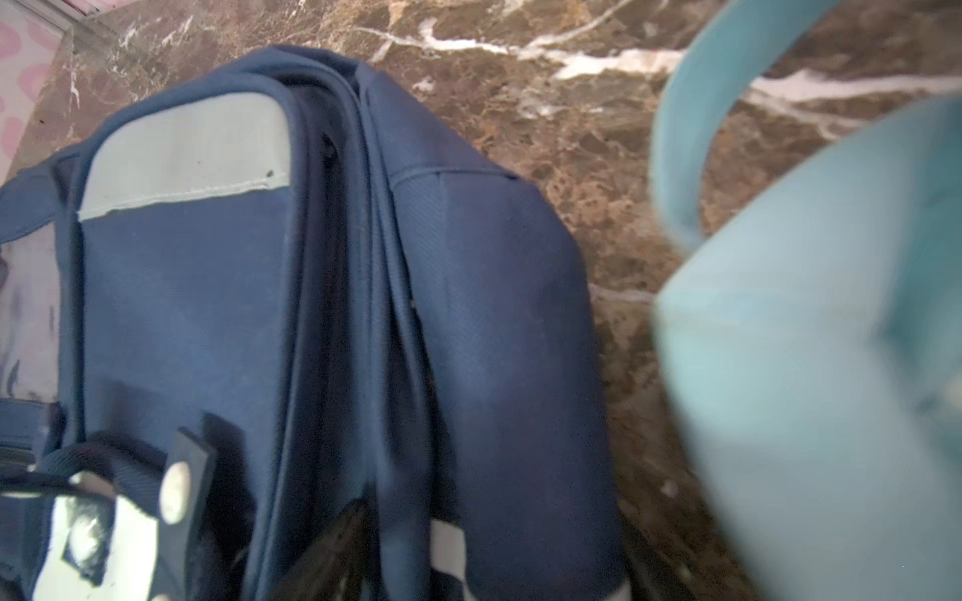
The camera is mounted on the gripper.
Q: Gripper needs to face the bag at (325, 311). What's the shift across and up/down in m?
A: 0.043 meters to the left, 0.040 meters up
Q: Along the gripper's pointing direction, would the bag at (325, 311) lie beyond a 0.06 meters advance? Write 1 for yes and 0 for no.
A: 0
